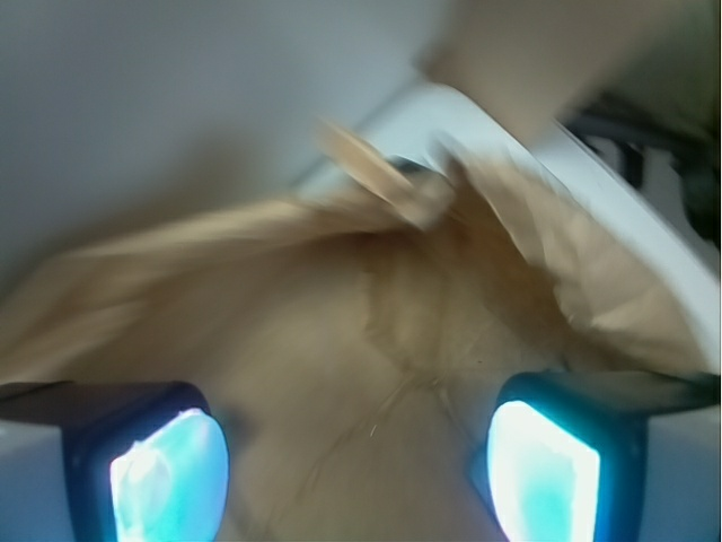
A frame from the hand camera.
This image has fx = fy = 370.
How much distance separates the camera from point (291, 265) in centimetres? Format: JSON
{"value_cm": 19.5}
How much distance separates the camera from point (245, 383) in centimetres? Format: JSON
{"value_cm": 18.5}
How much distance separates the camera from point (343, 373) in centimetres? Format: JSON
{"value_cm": 19.0}
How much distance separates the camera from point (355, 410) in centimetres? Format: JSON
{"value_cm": 18.8}
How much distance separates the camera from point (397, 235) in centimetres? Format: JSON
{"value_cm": 20.2}
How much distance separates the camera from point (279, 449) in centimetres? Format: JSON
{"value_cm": 18.1}
